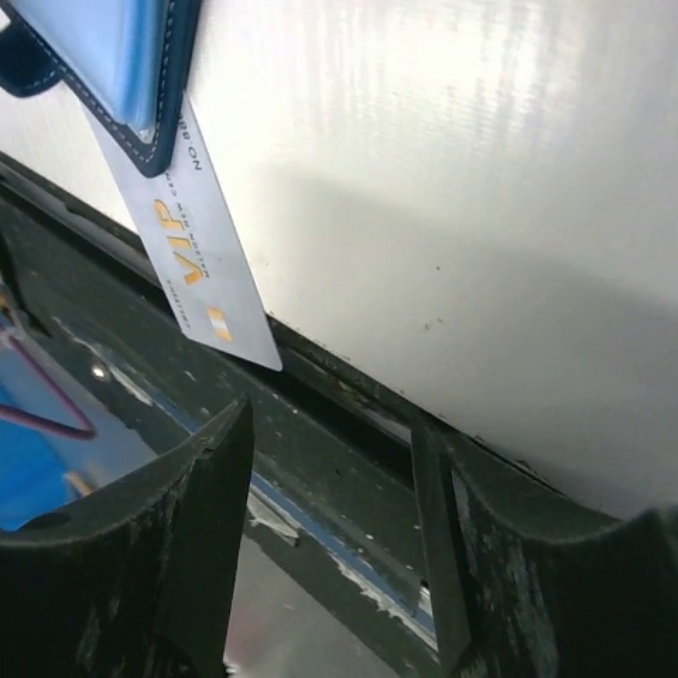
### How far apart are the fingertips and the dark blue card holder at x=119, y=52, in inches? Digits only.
3.8

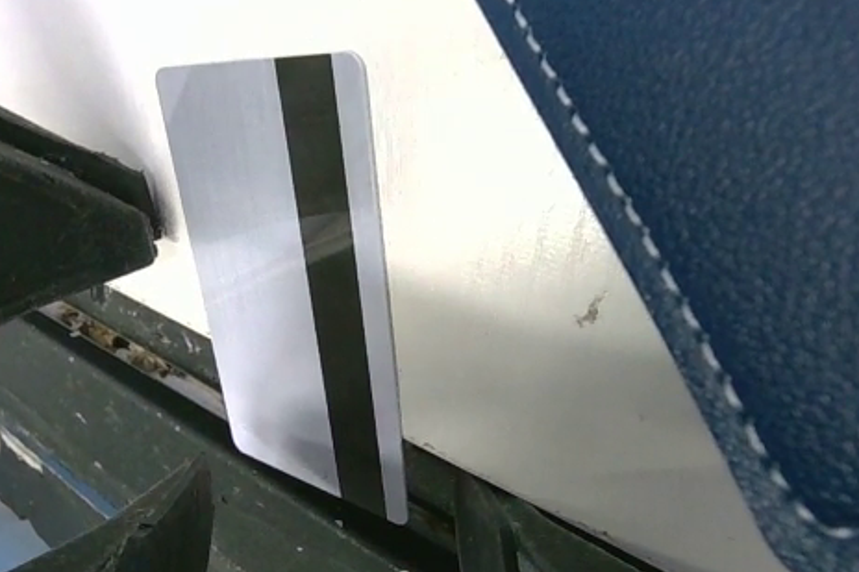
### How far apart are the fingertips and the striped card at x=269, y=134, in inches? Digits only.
2.7

